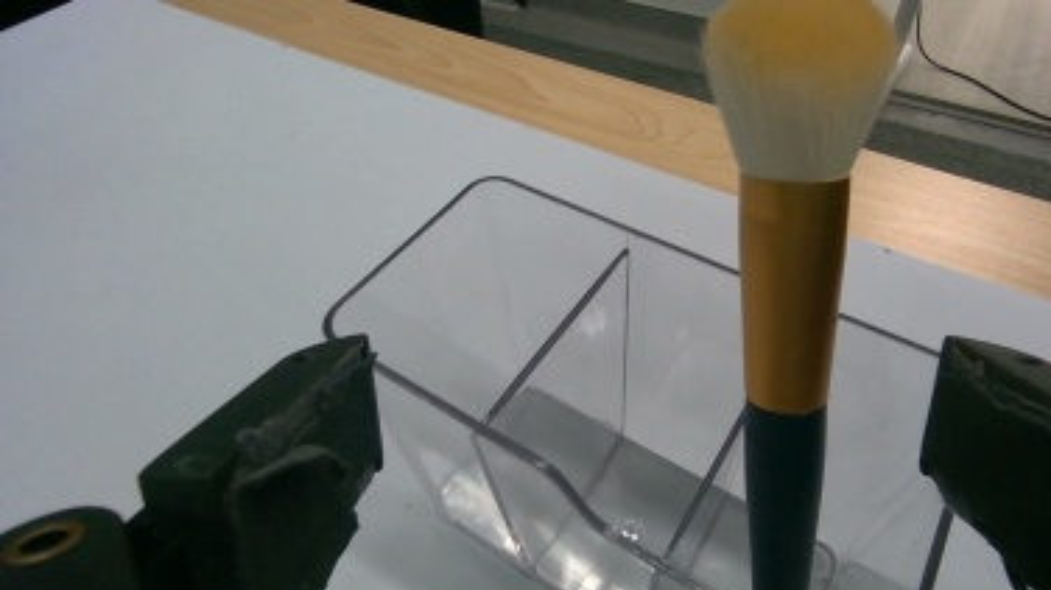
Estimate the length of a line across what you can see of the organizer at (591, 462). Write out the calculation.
True span ≈ 13.0 cm
Edge pixels: (331, 315), (938, 567)
Apparent span = √((938 - 331)² + (567 - 315)²) = 657 px
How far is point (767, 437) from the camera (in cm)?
12.6
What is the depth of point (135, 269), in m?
0.284
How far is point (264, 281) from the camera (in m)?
0.278
